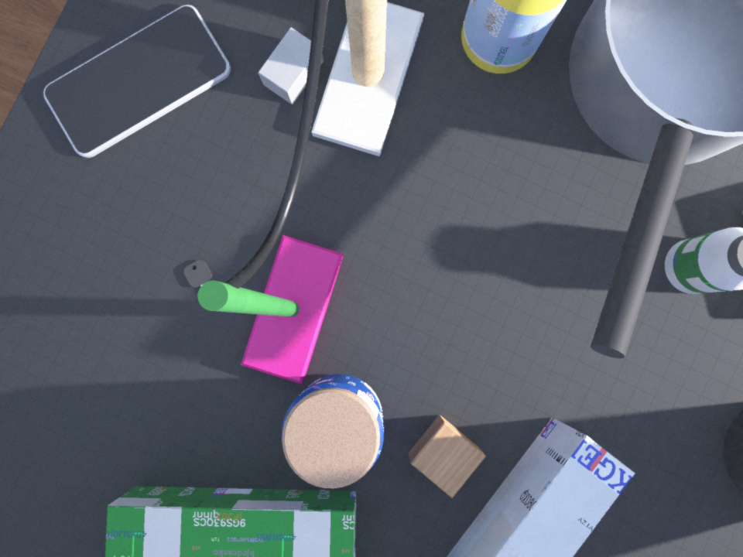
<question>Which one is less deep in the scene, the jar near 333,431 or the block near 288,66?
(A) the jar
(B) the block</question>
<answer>(A) the jar</answer>
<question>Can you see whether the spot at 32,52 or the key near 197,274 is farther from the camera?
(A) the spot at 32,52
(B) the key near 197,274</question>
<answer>(A) the spot at 32,52</answer>
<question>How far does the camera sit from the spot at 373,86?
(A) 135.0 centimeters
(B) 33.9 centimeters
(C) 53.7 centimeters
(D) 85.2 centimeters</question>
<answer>(C) 53.7 centimeters</answer>
